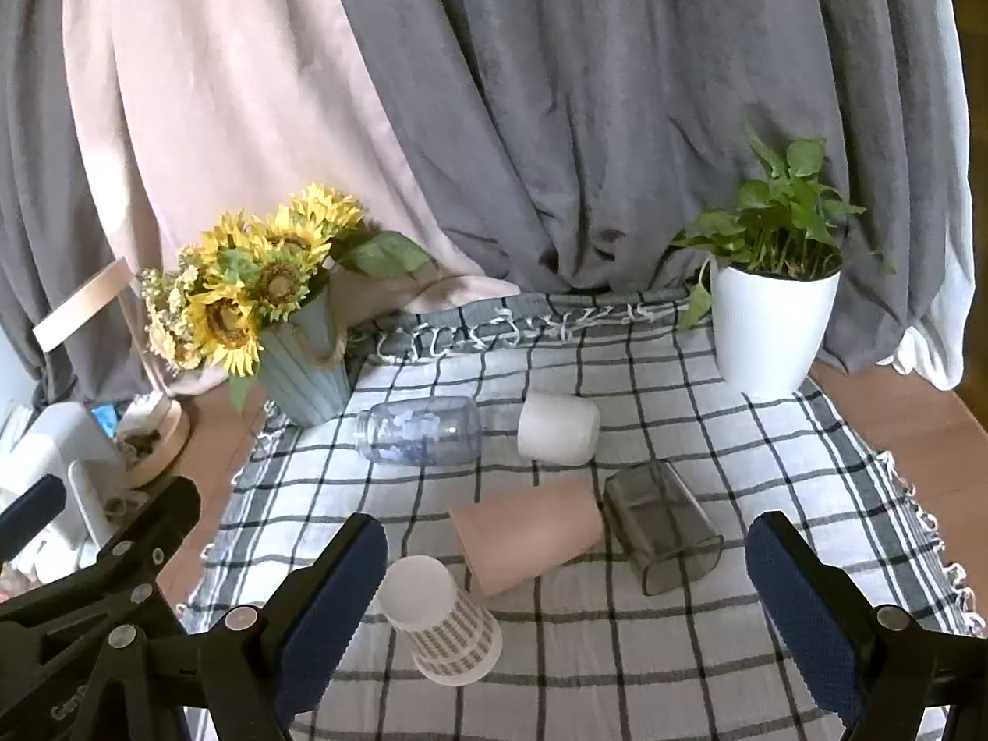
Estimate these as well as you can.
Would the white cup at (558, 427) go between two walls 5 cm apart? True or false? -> False.
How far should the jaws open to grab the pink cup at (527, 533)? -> Approximately 6.7 cm.
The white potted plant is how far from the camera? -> Approximately 42.3 cm.
